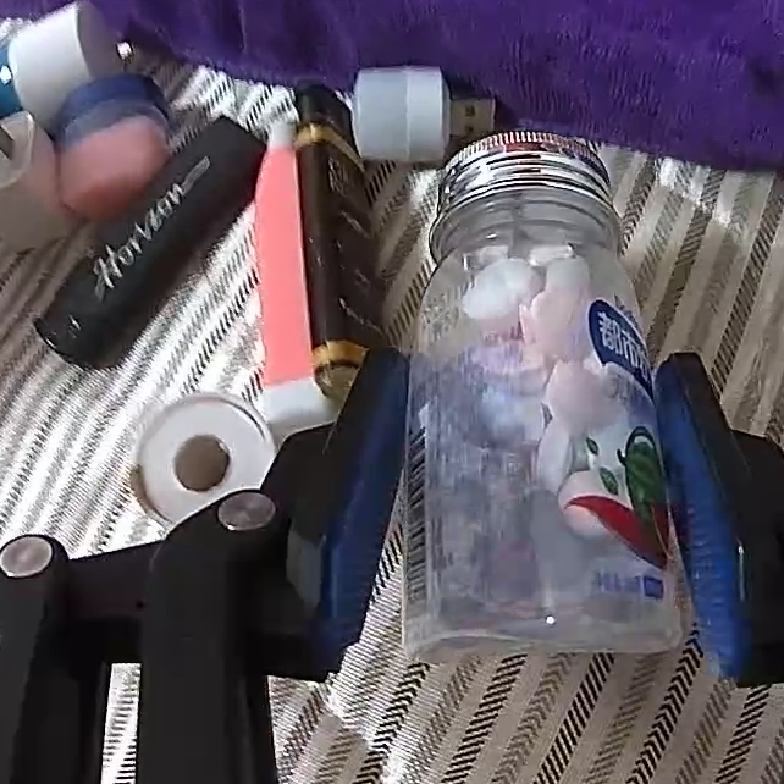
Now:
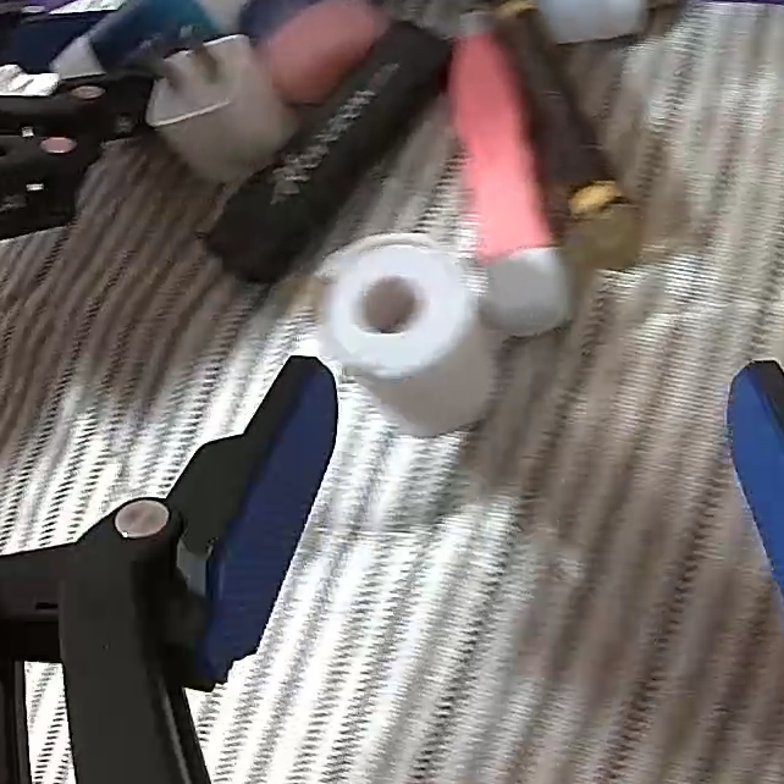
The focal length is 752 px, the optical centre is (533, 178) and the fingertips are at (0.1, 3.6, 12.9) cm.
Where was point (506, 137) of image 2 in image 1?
[293, 269]
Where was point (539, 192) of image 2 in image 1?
[310, 334]
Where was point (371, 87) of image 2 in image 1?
[184, 184]
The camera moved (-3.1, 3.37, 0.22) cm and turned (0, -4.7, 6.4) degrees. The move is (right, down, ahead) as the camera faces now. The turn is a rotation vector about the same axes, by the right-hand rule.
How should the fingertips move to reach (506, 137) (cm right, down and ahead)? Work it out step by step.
In image 1: (293, 269)
Lens distortion: small
Without the rotation = (293, 269) rotated by (0, 4.7, -6.4) degrees = (371, 289)
Shift in y = 289 − 137 = 152 px
Pixels from centre = 289 − 178 = 111 px
Depth = (focal length × move down − pixels from centre × move ahead) / shift = (752 × 3.37 − 111 × 0.22) / 152 = (2534.24 − 24.42) / 152 = 2509.82 / 152 = 16.5 cm
Right of the camera = (x − centre x) × depth / focal length = (506 − 533) × 16.5 / 752 = -0.6 cm
Down from the camera = (y − centre y) × depth / focal length = (137 − 178) × 16.5 / 752 = -0.9 cm
Offset = (right, down, depth) − fingertips = (-0.6, -0.9, 16.5) − (0.1, 3.6, 12.9) = (-0.7, -4.5, 3.6) cm
Is that point where the fingertips would close? no
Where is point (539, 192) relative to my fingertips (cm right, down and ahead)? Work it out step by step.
In image 1: (310, 334)
Lens distortion: small
Without the rotation = (310, 334) rotated by (0, 4.7, -6.4) degrees = (394, 351)
Shift in y = 351 − 192 = 159 px
Pixels from centre = 351 − 178 = 173 px
Depth = (focal length × move down − pixels from centre × move ahead) / shift = (752 × 3.37 − 173 × 0.22) / 159 = (2534.24 − 38.06) / 159 = 2496.18 / 159 = 15.7 cm
Right of the camera = (x − centre x) × depth / focal length = (539 − 533) × 15.7 / 752 = 0.1 cm
Down from the camera = (y − centre y) × depth / focal length = (192 − 178) × 15.7 / 752 = 0.3 cm
Offset = (right, down, depth) − fingertips = (0.1, 0.3, 15.7) − (0.1, 3.6, 12.9) = (0.0, -3.3, 2.8) cm
Is that point where the fingertips would close? no
